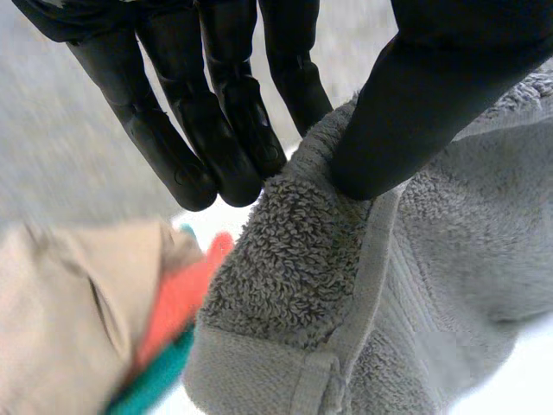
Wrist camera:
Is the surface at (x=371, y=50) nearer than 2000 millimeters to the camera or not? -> Yes.
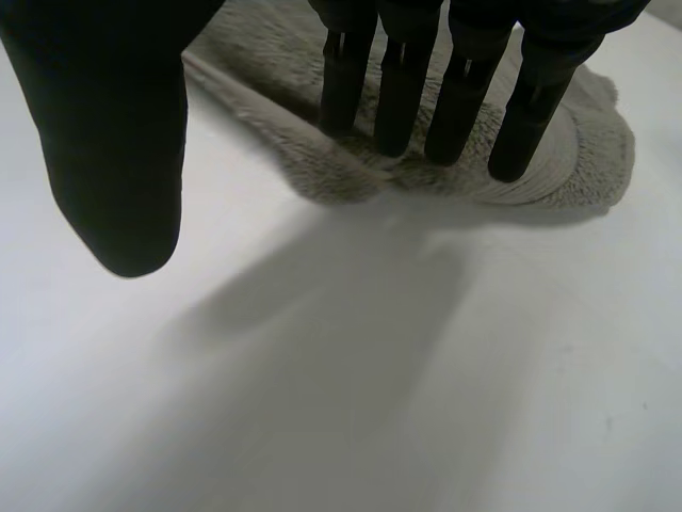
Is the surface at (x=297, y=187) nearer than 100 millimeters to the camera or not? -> No.
